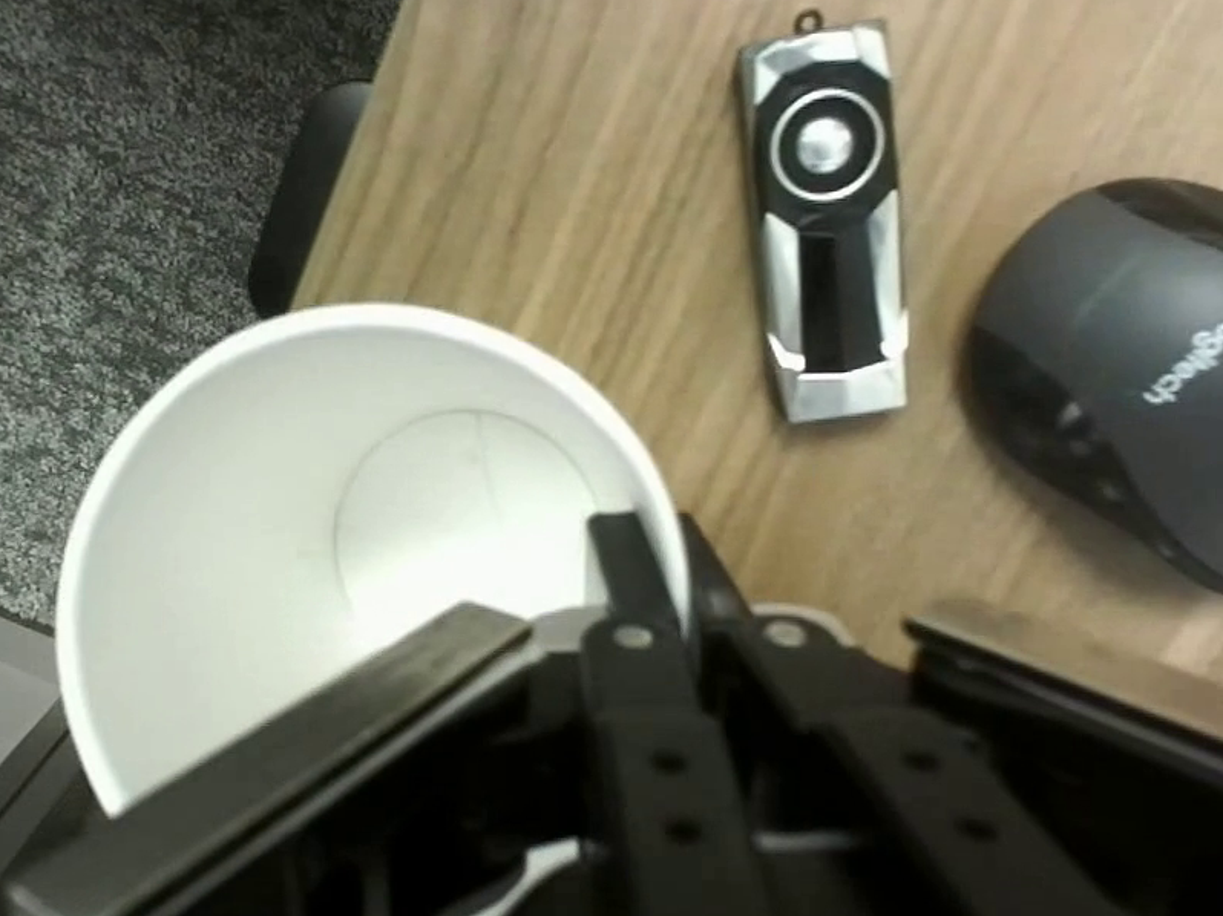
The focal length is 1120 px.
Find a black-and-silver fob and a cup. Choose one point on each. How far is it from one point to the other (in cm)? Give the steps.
Black-and-silver fob: pixel (832, 278), depth ≈ 23.7 cm
Cup: pixel (212, 523), depth ≈ 19.6 cm
Difference in the image plane ≈ 13.2 cm
Depth difference = 23.7 - 19.6 = 4.1 cm
Straight-line distance = √(difference in the image plane² + depth difference²) = √(13.2² + 4.1²) = 13.8 cm
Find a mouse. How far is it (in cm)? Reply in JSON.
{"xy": [1208, 386], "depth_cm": 21.0}
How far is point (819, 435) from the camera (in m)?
0.26
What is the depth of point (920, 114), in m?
0.24
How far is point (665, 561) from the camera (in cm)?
15.2
